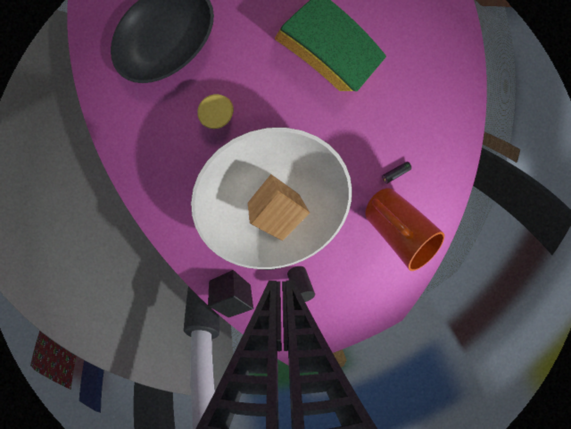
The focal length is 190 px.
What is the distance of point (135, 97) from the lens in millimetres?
126

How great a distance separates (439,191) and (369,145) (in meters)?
0.226

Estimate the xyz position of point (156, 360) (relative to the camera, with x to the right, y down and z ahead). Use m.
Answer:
(-0.410, 0.464, 0.381)

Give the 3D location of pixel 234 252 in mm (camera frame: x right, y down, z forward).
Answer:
(-58, 43, 207)

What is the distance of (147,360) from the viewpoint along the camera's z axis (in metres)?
0.347

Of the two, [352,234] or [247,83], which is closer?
[247,83]

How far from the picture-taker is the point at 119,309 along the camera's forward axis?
34.4 centimetres

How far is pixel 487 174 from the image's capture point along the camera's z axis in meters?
1.297

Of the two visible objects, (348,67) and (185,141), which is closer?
(348,67)

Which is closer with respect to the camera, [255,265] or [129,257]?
[255,265]

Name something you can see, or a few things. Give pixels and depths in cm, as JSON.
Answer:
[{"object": "bowl", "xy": [247, 177], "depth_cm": 20.4}, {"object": "mug", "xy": [409, 219], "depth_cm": 20.2}, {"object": "battery", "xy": [396, 172], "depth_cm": 23.4}, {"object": "sponge", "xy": [332, 44], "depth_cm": 11.4}, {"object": "cylinder", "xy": [215, 111], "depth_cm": 14.0}, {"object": "cube", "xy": [277, 208], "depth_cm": 18.0}]

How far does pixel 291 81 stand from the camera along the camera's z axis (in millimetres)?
159

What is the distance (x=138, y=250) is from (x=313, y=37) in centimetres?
74.2

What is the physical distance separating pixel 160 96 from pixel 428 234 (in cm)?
32.3

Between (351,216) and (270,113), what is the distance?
0.611ft

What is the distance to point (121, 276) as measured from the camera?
407 mm

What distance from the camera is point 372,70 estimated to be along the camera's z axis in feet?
0.432

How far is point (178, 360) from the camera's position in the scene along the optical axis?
18.89 inches
